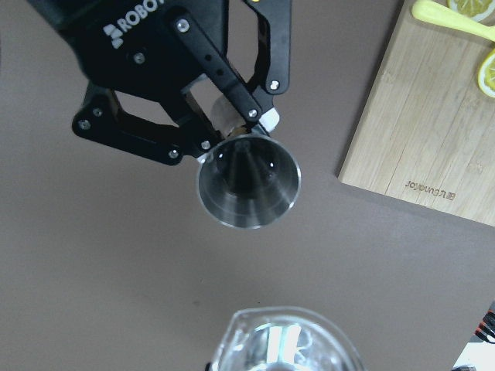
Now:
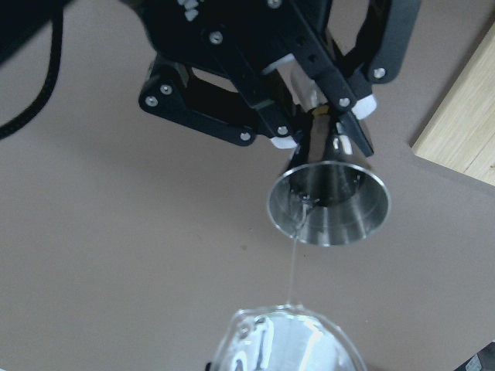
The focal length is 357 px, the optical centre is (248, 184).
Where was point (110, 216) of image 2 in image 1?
[48, 288]
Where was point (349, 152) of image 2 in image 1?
moved
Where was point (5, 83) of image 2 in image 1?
out of view
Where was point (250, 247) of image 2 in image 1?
[202, 302]
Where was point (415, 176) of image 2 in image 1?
[346, 204]
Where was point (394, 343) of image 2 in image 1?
out of view
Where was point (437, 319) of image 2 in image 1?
[396, 352]
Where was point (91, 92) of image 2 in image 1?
[31, 154]
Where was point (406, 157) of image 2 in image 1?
[334, 186]
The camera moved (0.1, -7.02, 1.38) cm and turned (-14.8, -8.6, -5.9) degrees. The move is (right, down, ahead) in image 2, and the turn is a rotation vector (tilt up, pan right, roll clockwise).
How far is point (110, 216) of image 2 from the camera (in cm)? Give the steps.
In image 1: (48, 288)
Lens distortion: small
Without the rotation = (48, 288) rotated by (14.8, 8.6, 5.9) degrees = (114, 173)
Shift in y = 173 − 216 = -43 px
Pixels from centre = 173 − 184 = -11 px
Depth = (focal length × move down − pixels from centre × move ahead) / shift = (357 × (-7.02) − (-11) × 1.38) / (-43) = (-2506.14 − (-15.18)) / (-43) = -2490.96 / (-43) = 57.9 cm
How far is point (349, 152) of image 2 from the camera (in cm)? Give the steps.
In image 1: it moved, so can't triangulate
Estimated depth ≈ 14.5 cm
